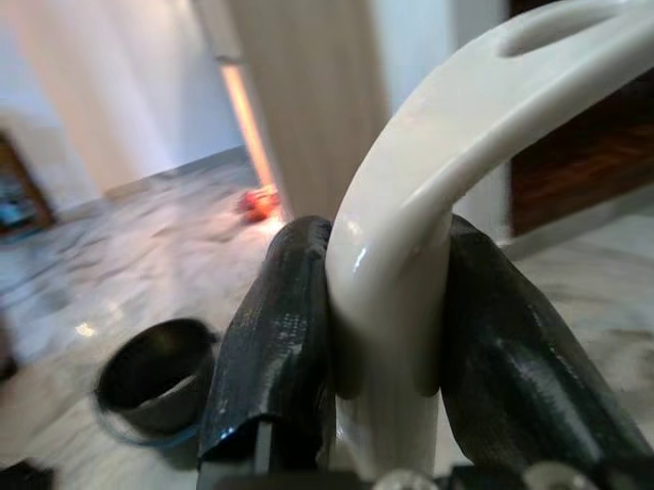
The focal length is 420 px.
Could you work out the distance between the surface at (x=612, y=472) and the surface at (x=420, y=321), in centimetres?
4.1

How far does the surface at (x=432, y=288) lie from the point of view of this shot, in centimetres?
6.1

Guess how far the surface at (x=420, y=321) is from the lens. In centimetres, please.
6.3

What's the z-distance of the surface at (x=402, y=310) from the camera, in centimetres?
6.1

